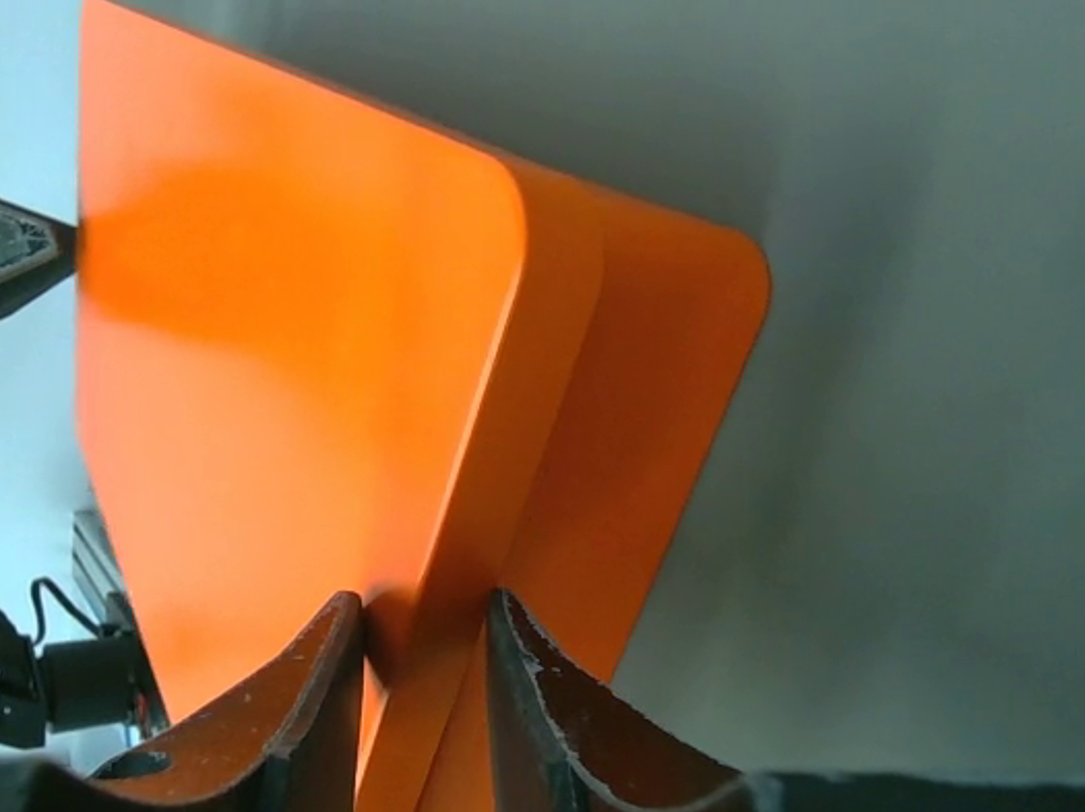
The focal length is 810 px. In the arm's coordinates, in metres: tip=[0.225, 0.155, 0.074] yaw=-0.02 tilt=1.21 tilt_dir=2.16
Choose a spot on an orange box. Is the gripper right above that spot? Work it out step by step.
Orange box: pixel (416, 368)
Going straight down, the gripper lands at: (615, 592)
Gap right in the image ≈ 0.019 m (measured parallel to the ground, though from here the point appears left of the landing spot)
Gap up in the image ≈ 0.039 m
Image right, in the arm's axes = (cos(yaw), sin(yaw)) = (cos(-0.02), sin(-0.02)) = (1.000, -0.020)
Image up, in the arm's axes = (-sin(yaw), cos(yaw)) = (0.020, 1.000)
Move = gap right × image right + gap up × image up = 0.019 × (1.000, -0.020) + 0.039 × (0.020, 1.000) = (0.020, 0.039) m
Target = tip + move = (0.225, 0.155) + (0.020, 0.039) = (0.245, 0.194) m
Distance to move = √(0.020² + 0.039²) = 0.044 m
Lined up (within 0.02 m)? 0.044 ≥ 0.02, so no
